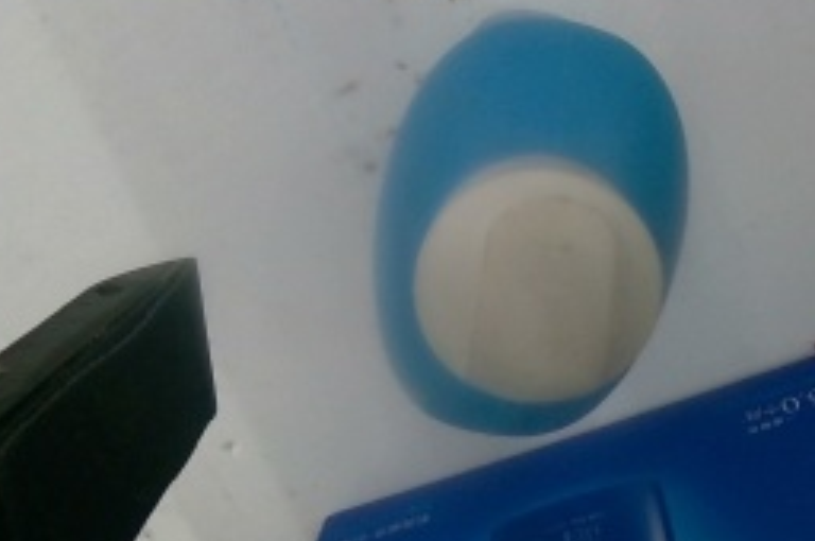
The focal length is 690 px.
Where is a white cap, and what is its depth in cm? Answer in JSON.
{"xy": [536, 278], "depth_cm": 8.3}
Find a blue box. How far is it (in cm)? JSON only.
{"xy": [733, 504], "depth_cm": 23.6}
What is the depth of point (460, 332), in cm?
8.9
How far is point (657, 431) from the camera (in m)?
0.289
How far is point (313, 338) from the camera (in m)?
0.302
